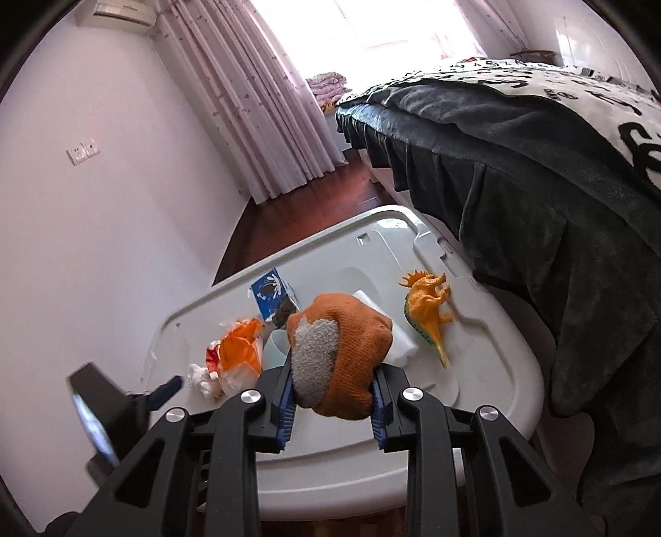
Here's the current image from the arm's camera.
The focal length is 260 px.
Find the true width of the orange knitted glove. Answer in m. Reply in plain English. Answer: The real width of the orange knitted glove is roughly 0.035 meters.
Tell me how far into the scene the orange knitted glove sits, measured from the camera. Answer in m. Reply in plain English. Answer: The depth at the orange knitted glove is 0.094 meters.
